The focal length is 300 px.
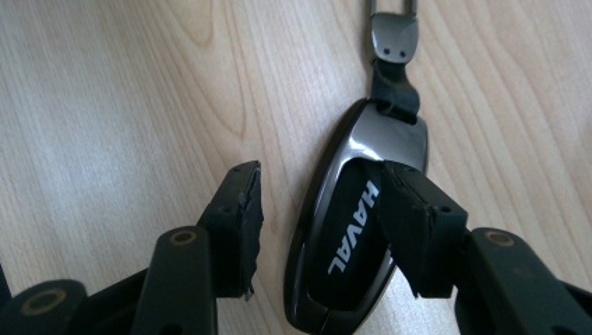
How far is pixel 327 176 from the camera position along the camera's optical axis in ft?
0.348

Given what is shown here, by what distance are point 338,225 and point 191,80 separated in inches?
3.20

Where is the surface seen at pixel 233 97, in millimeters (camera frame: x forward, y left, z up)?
(123, 25, 28)

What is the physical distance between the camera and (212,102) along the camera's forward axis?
0.122m

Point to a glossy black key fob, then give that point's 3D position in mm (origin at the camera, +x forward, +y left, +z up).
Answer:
[349, 237], at (114, -20, -27)

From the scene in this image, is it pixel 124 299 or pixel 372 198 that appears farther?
pixel 372 198

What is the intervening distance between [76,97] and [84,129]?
0.013 m

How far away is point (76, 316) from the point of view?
0.050 m

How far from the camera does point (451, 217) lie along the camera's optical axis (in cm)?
6.5

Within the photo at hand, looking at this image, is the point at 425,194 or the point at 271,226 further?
the point at 271,226

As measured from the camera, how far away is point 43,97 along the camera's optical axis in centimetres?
11.7

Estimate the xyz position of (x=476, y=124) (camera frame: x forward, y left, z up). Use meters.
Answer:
(0.131, -0.079, 0.018)

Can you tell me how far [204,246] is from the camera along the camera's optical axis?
0.204 feet

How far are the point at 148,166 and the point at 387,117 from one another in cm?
9.3

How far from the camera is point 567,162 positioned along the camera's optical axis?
0.133 m

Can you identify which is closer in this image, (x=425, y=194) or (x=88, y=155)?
(x=425, y=194)

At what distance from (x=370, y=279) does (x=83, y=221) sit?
11.0 centimetres

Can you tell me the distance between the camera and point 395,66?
119 millimetres
